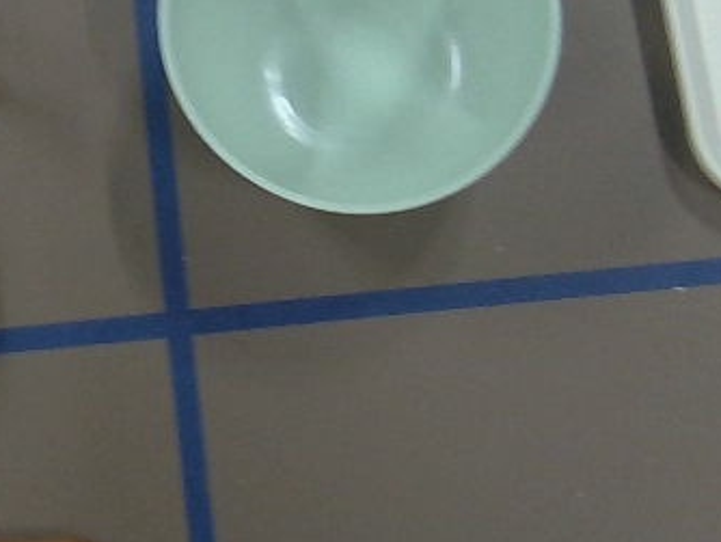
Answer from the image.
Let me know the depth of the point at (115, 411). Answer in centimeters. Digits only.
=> 37.8
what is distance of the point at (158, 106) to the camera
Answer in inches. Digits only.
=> 15.6
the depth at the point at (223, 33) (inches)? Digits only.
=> 14.6
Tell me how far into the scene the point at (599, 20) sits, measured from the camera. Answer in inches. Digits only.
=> 16.1
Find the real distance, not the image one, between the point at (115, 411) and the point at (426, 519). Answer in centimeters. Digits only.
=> 12.5
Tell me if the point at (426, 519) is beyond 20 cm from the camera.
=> yep
